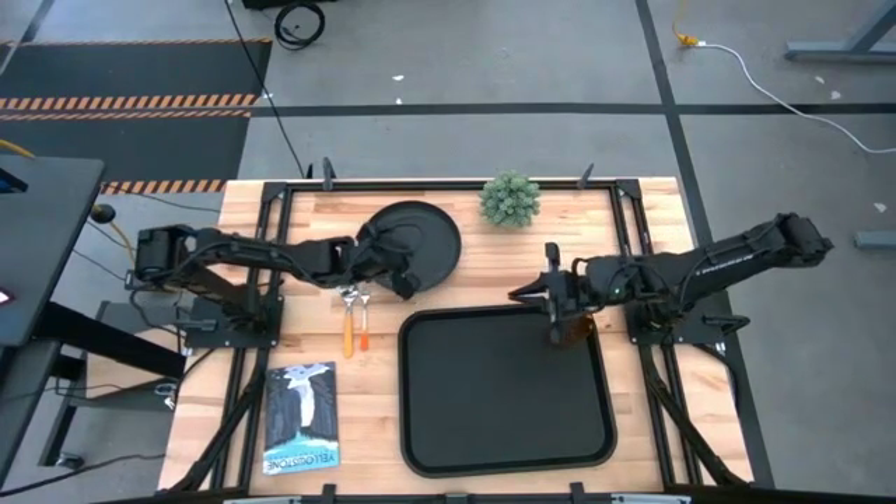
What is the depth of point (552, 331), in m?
0.773
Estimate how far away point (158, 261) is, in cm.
66.9
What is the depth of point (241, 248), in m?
0.708
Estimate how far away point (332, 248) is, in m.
0.807
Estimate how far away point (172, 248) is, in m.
0.693
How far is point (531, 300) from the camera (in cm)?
81.6
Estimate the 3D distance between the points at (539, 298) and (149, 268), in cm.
63.1
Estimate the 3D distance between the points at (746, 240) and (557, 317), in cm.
32.5
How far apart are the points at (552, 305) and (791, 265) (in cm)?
38.7
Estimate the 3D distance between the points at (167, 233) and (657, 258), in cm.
79.4
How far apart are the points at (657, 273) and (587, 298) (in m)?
0.120
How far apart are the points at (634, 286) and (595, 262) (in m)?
0.083
